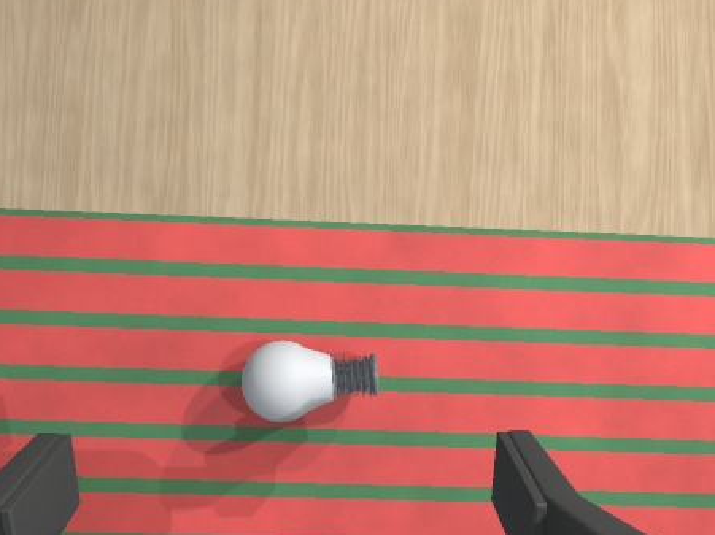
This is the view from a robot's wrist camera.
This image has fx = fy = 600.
Pixel x=100, y=269 vs pixel x=498, y=94, which is nearer the lens?

Pixel x=100, y=269.

How far off is pixel x=72, y=402 from pixel x=428, y=467? Report lengths in meters.

~0.145 m.

Give me the depth of the bulb @ x=302, y=380. Report lengths in meters.

~0.213 m.

Is the camera more than 2 m away from pixel x=196, y=161? (Y/N)

N.

